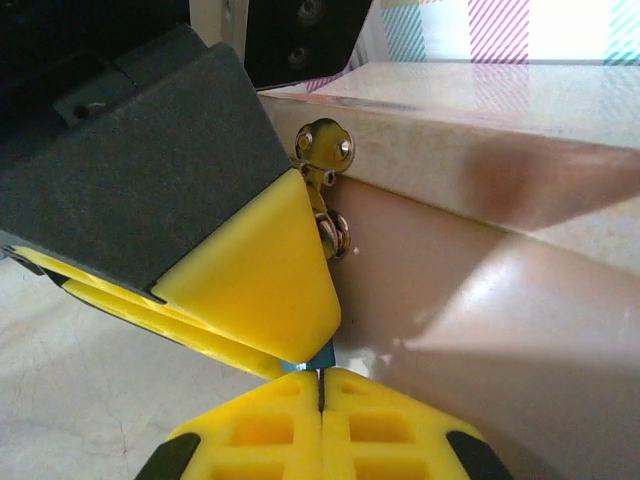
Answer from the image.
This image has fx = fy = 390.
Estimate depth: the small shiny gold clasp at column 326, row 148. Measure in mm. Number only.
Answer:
96
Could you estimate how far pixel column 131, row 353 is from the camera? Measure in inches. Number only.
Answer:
11.4
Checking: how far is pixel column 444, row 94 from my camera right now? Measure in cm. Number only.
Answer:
48.7
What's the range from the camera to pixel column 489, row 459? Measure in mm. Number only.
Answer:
57
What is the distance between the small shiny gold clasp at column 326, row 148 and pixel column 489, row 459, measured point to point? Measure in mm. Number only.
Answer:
71
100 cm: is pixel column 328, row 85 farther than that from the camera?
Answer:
No.
